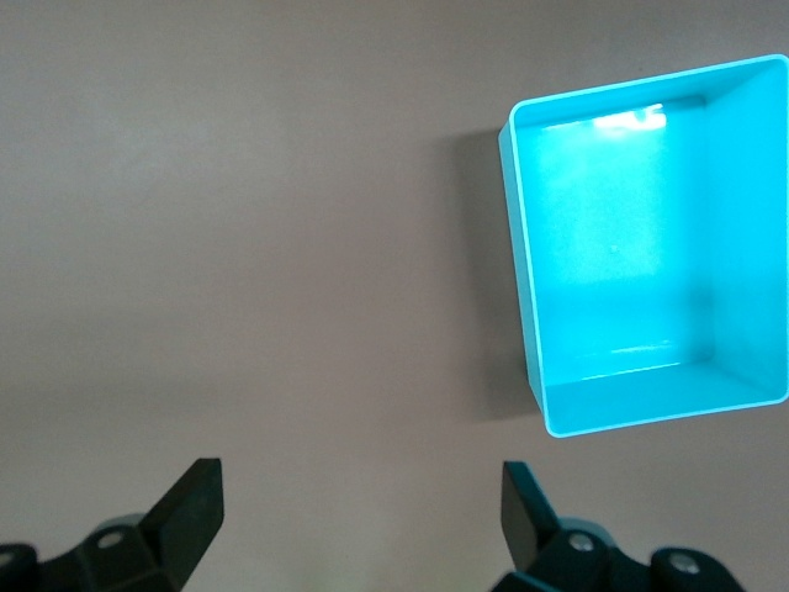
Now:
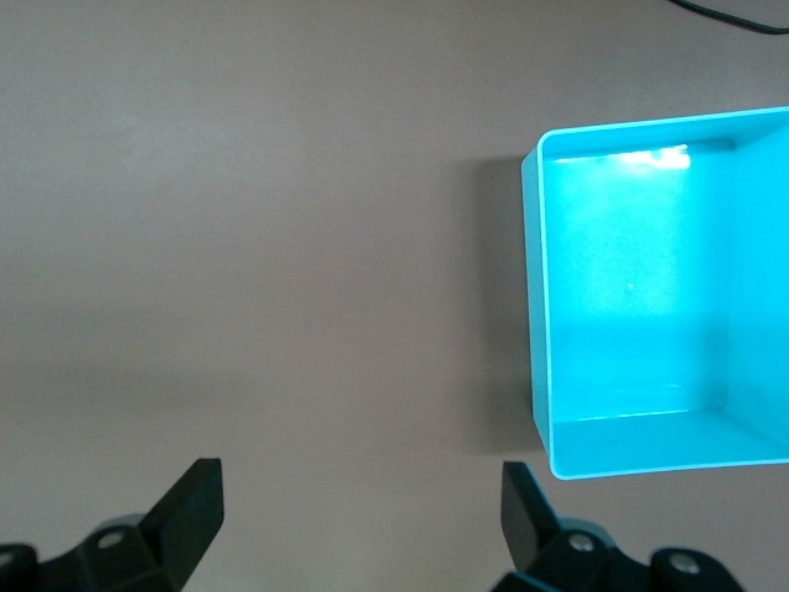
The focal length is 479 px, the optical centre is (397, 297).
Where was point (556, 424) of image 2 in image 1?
[549, 387]
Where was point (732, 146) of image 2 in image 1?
[704, 102]
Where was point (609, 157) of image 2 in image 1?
[583, 122]
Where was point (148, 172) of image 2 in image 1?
[135, 174]
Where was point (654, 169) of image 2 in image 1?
[629, 131]
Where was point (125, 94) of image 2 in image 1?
[105, 99]
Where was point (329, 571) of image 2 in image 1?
[345, 545]
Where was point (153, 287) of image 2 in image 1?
[151, 286]
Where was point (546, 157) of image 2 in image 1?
[519, 128]
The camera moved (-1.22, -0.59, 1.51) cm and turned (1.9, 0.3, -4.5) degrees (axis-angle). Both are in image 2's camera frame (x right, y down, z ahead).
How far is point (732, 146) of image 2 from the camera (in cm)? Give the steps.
Match in image 1: (704, 102)
Lens distortion: small
Corrected for the turn = (704, 102) rotated by (-1.9, -0.3, 4.5) degrees = (710, 145)
Disparity in x = 710 - 732 = -22 px
Pixels from centre = 710 - 397 = 313 px
Depth = (focal length · move right - pixels from centre · move ahead) / disparity = (479 · (-1.22) - 313 · 1.51) / (-22) = (-584.38 - 472.63) / (-22) = -1057.01 / (-22) = 48.0 cm
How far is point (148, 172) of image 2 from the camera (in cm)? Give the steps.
Match in image 1: (135, 174)
Lens distortion: small
Corrected for the turn = (135, 174) rotated by (-1.9, -0.3, 4.5) degrees = (144, 170)
Disparity in x = 144 - 148 = -4 px, too small to triangulate
Depth ≈ 51.0 cm
